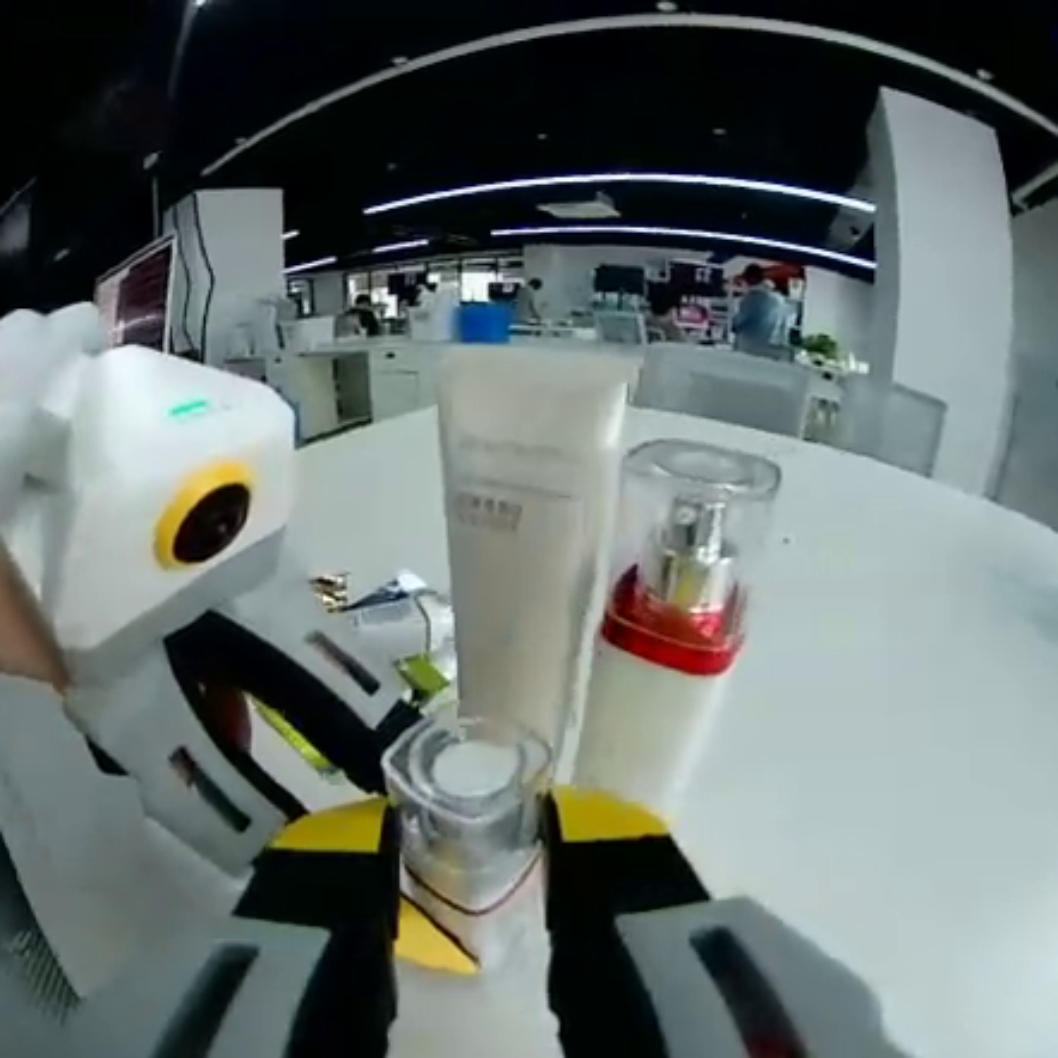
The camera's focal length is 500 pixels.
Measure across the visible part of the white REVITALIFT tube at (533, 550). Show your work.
True span ≈ 4.8 cm
Edge pixels: (448, 537), (602, 562)
Apparent span = sqrt((602 - 448)^2 + (562 - 537)^2) = 156 px
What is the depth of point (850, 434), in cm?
137.6
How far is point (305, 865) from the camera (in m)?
0.074
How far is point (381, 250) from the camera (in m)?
4.831
